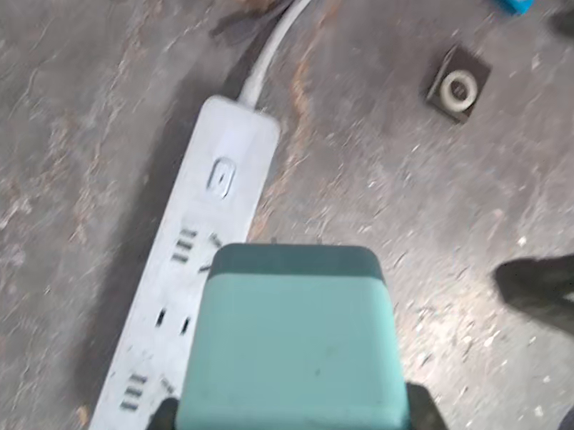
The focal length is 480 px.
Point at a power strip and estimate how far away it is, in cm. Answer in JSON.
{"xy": [220, 181], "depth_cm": 24.9}
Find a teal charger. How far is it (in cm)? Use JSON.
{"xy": [291, 374], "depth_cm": 8.3}
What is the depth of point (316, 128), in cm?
29.3
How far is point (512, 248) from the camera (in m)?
0.313
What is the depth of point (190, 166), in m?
0.248
